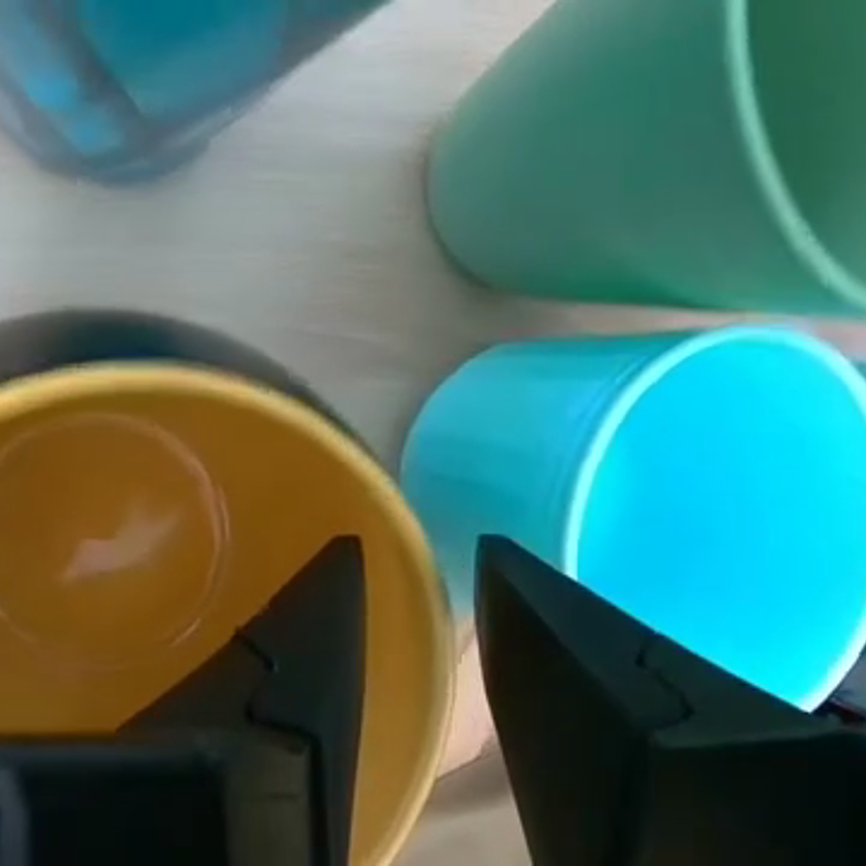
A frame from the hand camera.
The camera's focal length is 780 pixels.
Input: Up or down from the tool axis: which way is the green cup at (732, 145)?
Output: up
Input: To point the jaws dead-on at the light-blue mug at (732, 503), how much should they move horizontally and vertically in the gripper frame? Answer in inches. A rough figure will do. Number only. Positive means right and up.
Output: [3, -1]
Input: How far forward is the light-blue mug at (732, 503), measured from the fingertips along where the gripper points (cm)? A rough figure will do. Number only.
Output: 8
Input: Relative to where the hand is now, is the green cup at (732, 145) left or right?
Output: right
